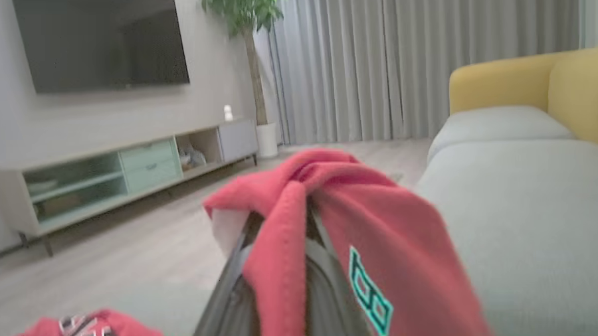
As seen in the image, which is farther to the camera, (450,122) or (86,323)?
(450,122)

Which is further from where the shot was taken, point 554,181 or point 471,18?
point 471,18

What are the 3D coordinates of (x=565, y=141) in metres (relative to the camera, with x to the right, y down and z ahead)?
(0.930, -0.094, 1.177)

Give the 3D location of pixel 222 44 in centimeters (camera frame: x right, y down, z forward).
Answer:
(-77.1, -124.7, 329.0)

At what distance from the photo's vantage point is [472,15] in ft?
9.890

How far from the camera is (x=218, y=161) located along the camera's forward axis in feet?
9.148

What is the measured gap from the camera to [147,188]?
84.22 inches

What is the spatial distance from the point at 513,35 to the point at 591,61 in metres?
1.780

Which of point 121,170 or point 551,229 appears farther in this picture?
point 121,170

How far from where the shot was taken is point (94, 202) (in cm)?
194.9

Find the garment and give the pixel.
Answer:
(387, 239)

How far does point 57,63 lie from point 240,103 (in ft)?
6.012

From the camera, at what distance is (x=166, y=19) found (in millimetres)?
2588

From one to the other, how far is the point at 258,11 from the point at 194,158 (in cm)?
156.6

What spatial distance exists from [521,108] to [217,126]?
2.151m

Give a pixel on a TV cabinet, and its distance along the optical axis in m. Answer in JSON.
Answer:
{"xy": [121, 174], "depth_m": 1.997}

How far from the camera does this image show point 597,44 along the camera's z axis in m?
2.284

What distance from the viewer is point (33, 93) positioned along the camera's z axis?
184.8cm

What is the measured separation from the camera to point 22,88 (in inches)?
70.87
